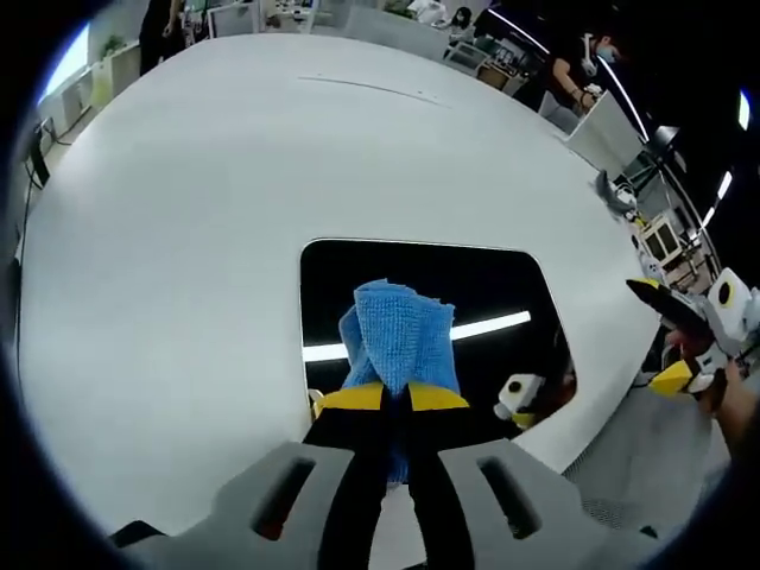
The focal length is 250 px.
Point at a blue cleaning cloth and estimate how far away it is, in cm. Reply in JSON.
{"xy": [398, 339], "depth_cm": 12.4}
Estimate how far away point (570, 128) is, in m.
1.114
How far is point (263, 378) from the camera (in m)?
0.118
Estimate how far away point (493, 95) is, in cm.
73.1
